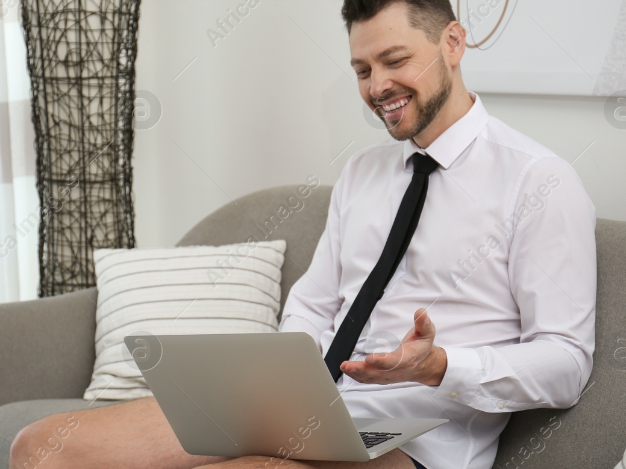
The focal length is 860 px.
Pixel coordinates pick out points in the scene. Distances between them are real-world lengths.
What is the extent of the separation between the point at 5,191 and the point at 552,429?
2.02m

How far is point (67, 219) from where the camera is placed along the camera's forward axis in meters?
2.65

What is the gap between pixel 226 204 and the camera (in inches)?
88.4

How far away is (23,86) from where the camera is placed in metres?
2.85

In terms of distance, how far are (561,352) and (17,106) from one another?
2.10 meters

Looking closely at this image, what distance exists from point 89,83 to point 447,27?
1.32 meters

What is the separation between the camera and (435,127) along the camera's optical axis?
5.35ft

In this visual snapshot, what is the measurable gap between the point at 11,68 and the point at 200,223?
3.43 feet

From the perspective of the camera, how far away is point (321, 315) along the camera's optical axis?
5.90 feet

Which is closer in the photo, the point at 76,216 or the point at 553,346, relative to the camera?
the point at 553,346

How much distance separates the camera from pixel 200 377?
126 cm

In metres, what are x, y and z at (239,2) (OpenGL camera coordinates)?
(-0.23, 0.73, -2.72)

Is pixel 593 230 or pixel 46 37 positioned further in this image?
pixel 46 37

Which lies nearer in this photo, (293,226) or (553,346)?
(553,346)

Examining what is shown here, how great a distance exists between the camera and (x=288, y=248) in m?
2.12

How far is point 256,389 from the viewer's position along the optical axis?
1.22m

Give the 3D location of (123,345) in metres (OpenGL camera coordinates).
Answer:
(-0.43, -0.25, -1.94)

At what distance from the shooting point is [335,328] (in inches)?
70.0

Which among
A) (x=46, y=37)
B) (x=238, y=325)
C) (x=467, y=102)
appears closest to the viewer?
(x=467, y=102)

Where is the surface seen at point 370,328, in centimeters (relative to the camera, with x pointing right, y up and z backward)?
(11, -18, -164)

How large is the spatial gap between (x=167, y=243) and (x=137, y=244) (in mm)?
112

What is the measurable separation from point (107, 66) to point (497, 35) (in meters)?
1.19

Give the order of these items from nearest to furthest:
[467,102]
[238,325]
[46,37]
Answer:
[467,102], [238,325], [46,37]
